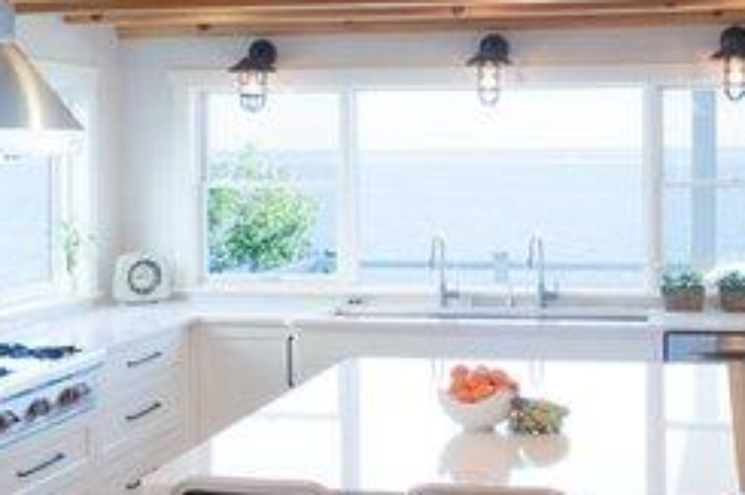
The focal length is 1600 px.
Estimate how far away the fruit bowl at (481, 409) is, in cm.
406.2
